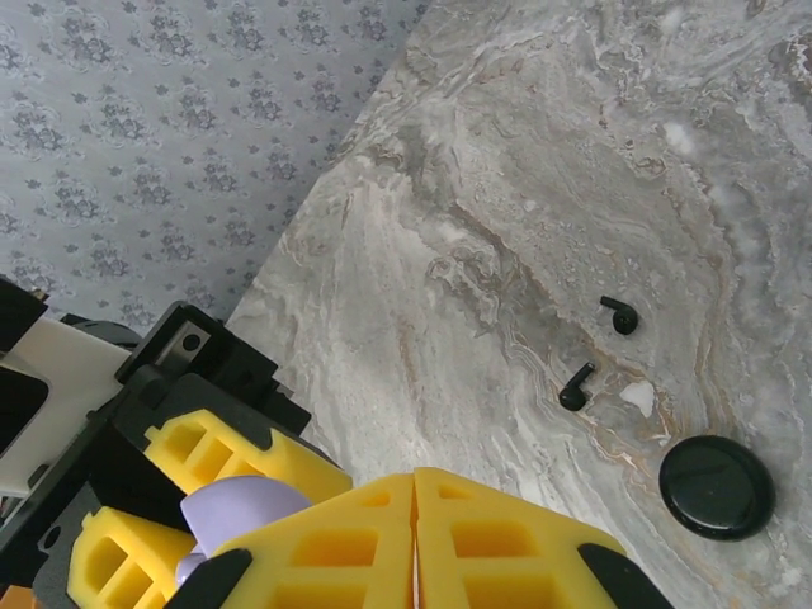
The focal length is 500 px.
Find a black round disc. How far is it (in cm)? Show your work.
Location: (717, 486)
Endpoints: (681, 523), (752, 453)
Size in the image = sqrt((752 - 681)^2 + (523 - 453)^2) = 100 px
Actual size ≈ 4.8 cm
Depth = focal length * actual size / size in the image = 500 * 4.8 / 100 = 24.0 cm
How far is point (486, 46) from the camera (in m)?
0.527
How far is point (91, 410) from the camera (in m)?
0.158
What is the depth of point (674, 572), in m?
0.250
